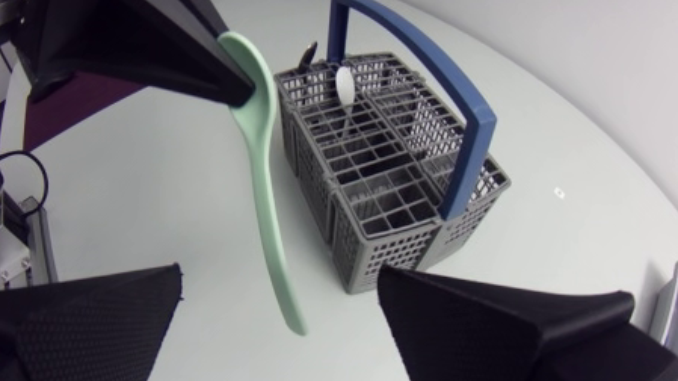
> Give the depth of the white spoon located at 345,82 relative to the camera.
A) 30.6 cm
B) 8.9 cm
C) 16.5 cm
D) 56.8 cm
A) 30.6 cm
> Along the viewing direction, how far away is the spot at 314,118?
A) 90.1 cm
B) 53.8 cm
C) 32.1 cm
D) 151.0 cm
C) 32.1 cm
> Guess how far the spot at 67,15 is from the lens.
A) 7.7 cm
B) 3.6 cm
A) 7.7 cm
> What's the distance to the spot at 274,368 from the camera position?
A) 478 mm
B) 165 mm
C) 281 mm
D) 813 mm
C) 281 mm
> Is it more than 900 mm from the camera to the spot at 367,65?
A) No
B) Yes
A) No
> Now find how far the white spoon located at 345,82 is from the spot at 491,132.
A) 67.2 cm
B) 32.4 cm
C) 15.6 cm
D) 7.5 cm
C) 15.6 cm
